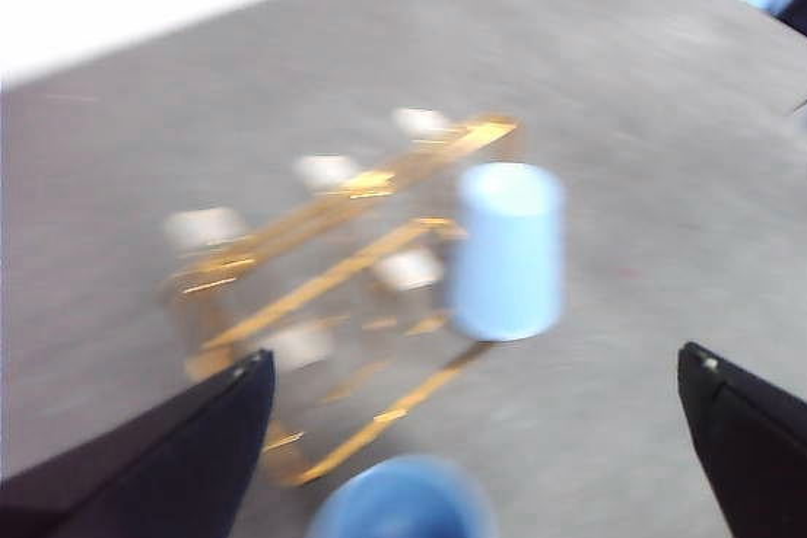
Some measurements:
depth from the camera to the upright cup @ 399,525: Depth: 38.7 centimeters.
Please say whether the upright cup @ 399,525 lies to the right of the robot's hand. no
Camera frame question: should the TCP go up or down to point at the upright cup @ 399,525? It's down.
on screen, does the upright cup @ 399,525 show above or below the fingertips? The upright cup @ 399,525 appears below the fingertips in the camera image.
